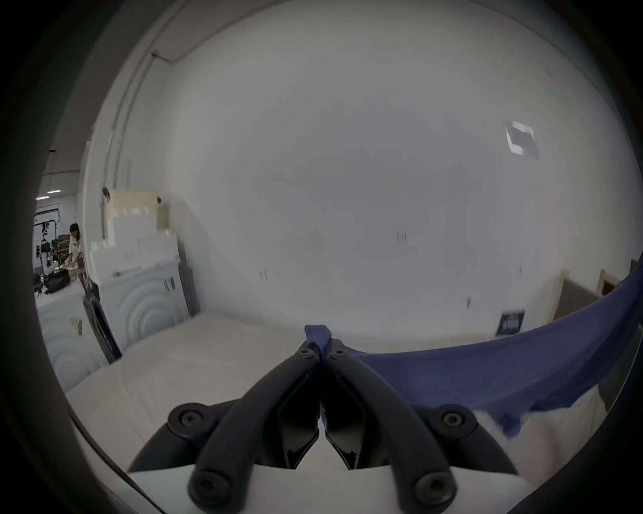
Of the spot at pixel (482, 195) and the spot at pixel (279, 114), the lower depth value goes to the spot at pixel (482, 195).
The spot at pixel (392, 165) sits 64.9 cm from the camera.
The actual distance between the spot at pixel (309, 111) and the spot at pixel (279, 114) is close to 15.7 cm.
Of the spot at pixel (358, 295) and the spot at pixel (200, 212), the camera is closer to the spot at pixel (358, 295).
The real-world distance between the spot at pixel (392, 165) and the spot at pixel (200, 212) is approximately 108.5 cm.
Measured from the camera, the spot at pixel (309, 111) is 69.1 cm away.
